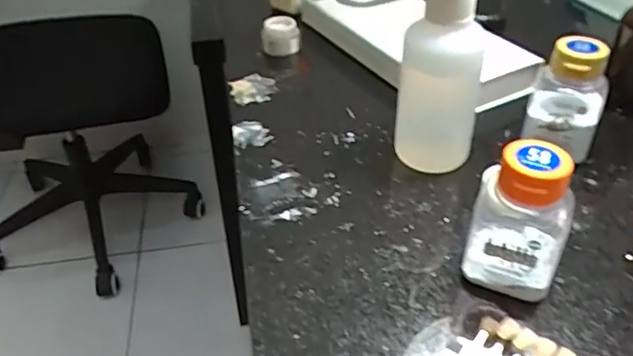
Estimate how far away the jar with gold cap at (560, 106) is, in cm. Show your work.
Edge pixels: (588, 36), (553, 143)
Physical span ≈ 7.0 cm
Span in pixels = √((588 - 553)² + (143 - 36)²) = 113 px
Focal length ≈ 550 px
Depth = focal length × physical span / span in pixels = 550 × 7.0 / 113 = 34.1 cm
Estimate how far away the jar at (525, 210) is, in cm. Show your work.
Edge pixels: (545, 141), (504, 294)
Physical span ≈ 7.5 cm
Span in pixels = √((545 - 504)² + (294 - 141)²) = 158 px
Depth = focal length × physical span / span in pixels = 550 × 7.5 / 158 = 26.1 cm
